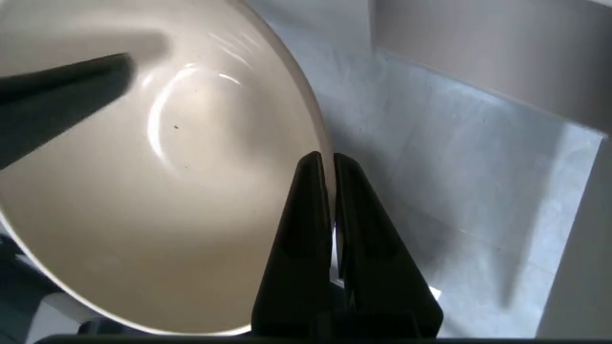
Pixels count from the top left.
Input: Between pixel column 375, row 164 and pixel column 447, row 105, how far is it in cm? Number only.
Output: 18.8
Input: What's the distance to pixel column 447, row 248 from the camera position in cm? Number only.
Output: 65.9
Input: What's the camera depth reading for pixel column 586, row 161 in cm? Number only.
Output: 58.5
